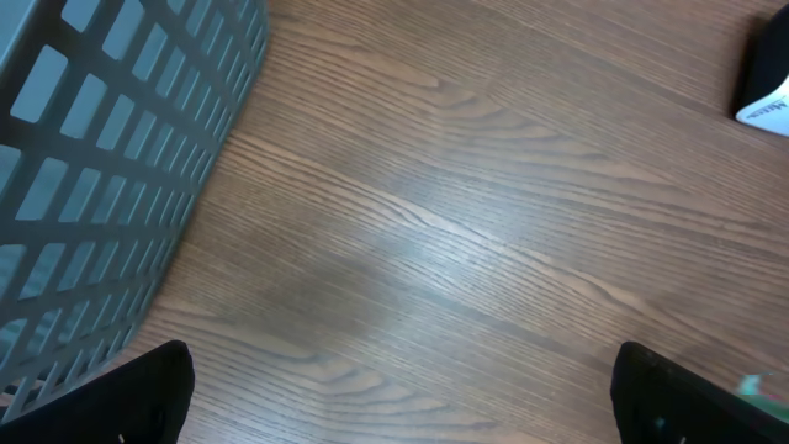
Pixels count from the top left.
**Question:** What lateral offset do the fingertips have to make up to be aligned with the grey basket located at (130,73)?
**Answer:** left: 119 mm

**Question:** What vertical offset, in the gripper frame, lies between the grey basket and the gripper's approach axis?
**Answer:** up: 54 mm

